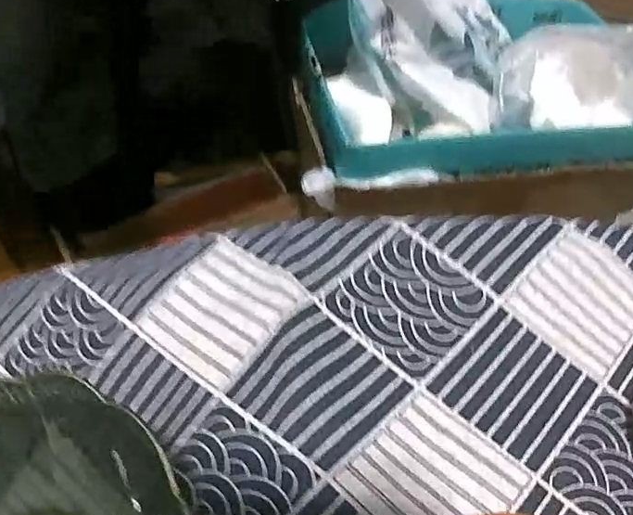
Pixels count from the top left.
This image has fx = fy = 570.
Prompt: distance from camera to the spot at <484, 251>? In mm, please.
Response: 320 millimetres

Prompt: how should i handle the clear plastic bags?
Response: gently, so they don't tear

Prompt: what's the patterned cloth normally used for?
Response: it's normally used to cover and protect a surface like a table.

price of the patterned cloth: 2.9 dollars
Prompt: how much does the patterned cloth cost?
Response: 2.9 dollars

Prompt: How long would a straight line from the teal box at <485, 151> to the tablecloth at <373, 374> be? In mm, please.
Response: 256 millimetres

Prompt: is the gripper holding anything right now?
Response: nothing that i can see

